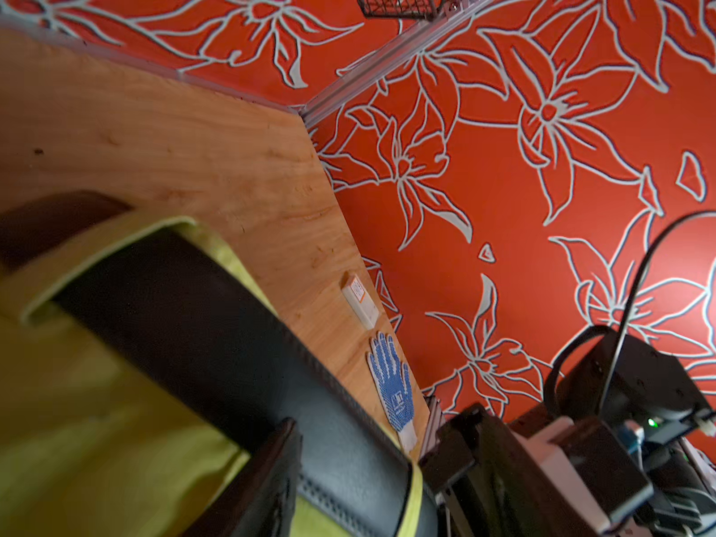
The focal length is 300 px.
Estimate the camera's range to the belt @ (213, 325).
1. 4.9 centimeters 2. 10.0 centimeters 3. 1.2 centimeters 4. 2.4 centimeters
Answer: 2
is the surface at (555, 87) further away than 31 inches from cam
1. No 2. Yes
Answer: 1
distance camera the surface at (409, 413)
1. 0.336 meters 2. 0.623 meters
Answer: 2
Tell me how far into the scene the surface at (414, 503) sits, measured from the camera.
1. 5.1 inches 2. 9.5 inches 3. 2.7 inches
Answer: 1
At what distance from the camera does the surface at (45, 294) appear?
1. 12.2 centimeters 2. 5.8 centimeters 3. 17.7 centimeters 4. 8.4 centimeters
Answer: 4
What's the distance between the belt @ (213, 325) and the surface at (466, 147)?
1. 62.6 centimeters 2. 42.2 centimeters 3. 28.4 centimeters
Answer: 1
